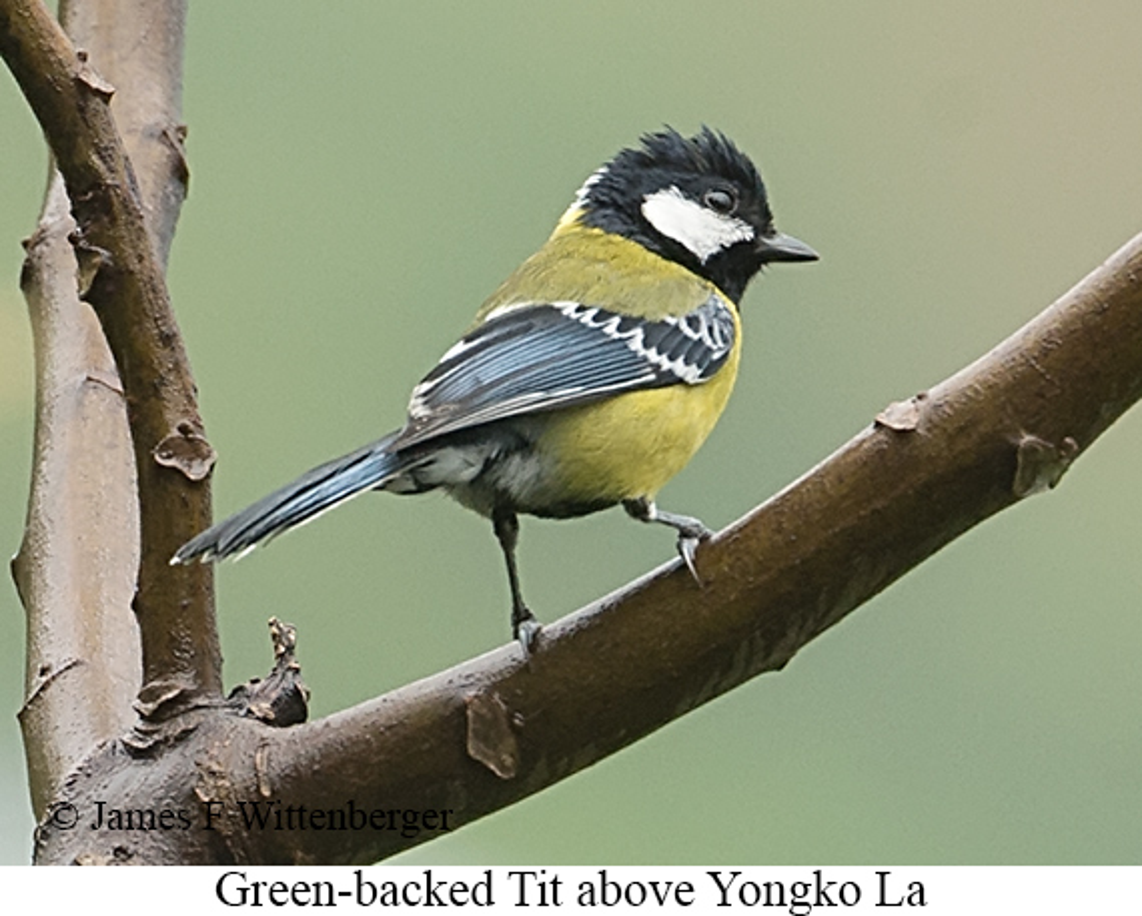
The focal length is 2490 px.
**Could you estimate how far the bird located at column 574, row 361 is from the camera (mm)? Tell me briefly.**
The range from the camera to the bird located at column 574, row 361 is 459mm.

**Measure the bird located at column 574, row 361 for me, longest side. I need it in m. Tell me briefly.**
The real-world length of the bird located at column 574, row 361 comes to approximately 0.130m.

